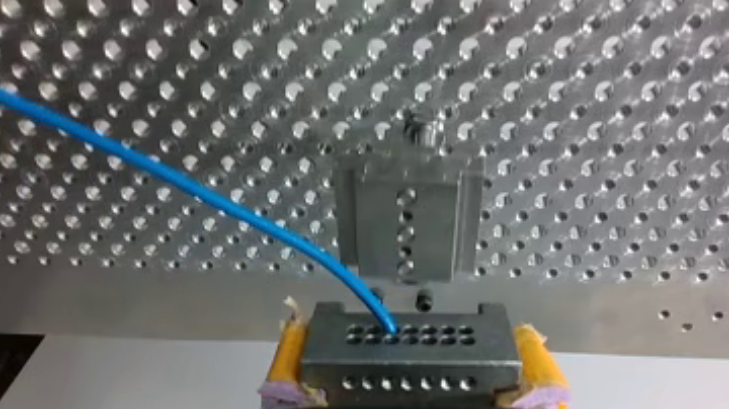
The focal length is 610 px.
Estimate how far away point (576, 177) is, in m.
0.301
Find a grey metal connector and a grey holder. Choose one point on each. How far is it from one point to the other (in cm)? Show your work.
Grey metal connector: pixel (408, 347), depth ≈ 12.7 cm
Grey holder: pixel (408, 229), depth ≈ 18.6 cm
Difference in the image plane ≈ 2.7 cm
Depth difference = 18.6 − 12.7 = 5.9 cm
Total distance = √(difference in the image plane² + depth difference²) = √(2.7² + 5.9²) = 6.5 cm
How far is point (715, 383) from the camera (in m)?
0.909
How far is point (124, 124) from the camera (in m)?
0.302
